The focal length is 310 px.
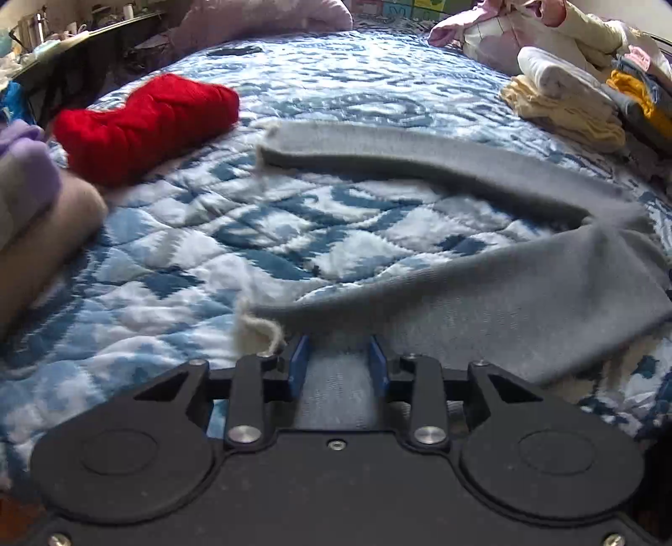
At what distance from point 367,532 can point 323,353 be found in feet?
0.338

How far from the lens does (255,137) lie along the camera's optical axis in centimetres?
30.1

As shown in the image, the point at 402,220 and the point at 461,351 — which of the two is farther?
the point at 402,220

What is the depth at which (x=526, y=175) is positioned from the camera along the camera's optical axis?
26.5 cm

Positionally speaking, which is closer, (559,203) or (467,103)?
(559,203)

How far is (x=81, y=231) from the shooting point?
177 millimetres

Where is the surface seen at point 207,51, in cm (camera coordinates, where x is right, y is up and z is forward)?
(-42.6, 71.9, 77.4)

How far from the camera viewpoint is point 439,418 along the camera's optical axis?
65 millimetres

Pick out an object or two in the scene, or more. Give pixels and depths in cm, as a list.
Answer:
- folded red knit [147,125]: 22.6 cm
- grey knit sweater [482,289]: 16.4 cm

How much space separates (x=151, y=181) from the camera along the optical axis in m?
0.241

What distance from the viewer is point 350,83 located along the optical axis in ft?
1.486

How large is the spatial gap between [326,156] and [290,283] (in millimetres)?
130

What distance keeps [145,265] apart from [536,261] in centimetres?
26.3

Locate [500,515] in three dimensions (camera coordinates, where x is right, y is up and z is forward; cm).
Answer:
(2.9, -4.3, 3.7)

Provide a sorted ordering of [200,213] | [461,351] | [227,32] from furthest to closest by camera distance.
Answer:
1. [227,32]
2. [200,213]
3. [461,351]

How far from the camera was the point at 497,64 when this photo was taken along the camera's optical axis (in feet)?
2.561

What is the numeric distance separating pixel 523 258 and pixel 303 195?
6.55 inches

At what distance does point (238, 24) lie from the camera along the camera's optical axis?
2.701 ft
